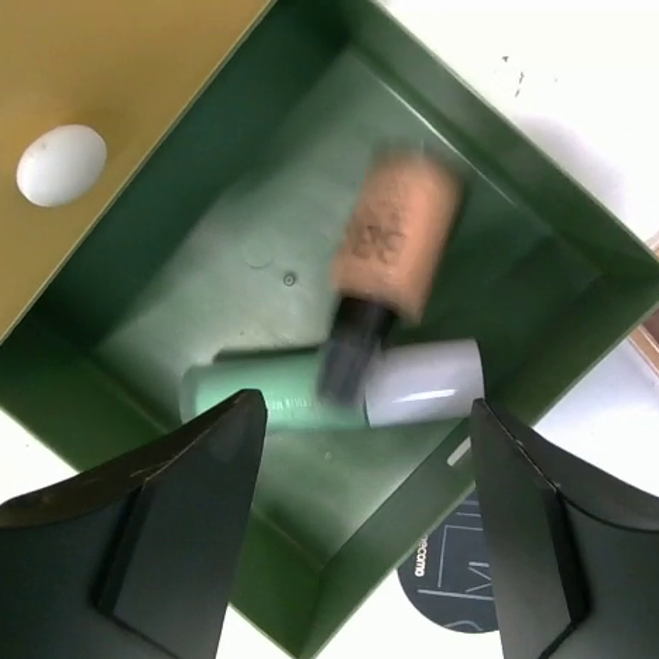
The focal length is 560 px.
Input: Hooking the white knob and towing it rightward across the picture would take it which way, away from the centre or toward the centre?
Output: toward the centre
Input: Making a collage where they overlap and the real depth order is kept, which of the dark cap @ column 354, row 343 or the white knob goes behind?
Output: the dark cap
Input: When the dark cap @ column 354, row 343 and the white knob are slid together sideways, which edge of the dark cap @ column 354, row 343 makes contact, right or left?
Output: left
